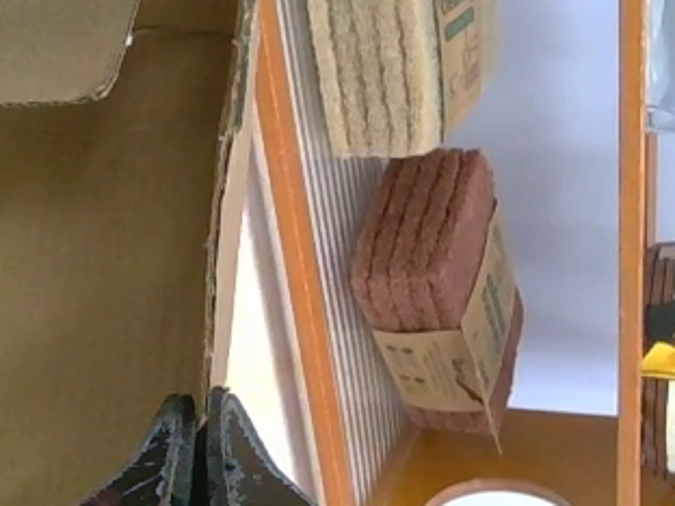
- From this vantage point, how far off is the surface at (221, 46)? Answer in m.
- The camera is 0.18 m from the surface at (221, 46).
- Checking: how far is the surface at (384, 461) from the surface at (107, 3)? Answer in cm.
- About 44 cm apart.
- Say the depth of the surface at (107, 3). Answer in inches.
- Roughly 5 in.
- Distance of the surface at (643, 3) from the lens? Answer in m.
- Roughly 0.34 m from the viewpoint.
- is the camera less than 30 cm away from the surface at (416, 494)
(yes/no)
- No
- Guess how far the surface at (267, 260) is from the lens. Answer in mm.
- 391 mm, roughly.
